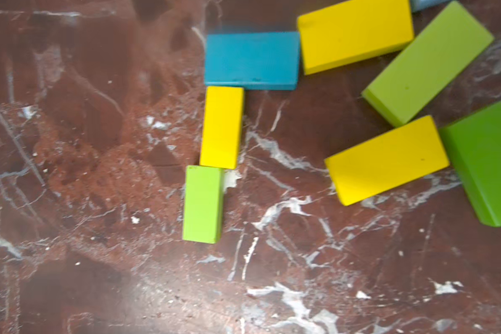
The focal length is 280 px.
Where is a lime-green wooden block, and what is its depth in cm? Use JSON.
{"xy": [203, 178], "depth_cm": 19.6}
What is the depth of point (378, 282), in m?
0.19
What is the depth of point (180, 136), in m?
0.21
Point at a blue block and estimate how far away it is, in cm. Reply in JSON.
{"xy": [250, 61], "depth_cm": 18.1}
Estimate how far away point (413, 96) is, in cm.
16.4
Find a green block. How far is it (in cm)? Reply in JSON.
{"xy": [455, 38], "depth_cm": 15.7}
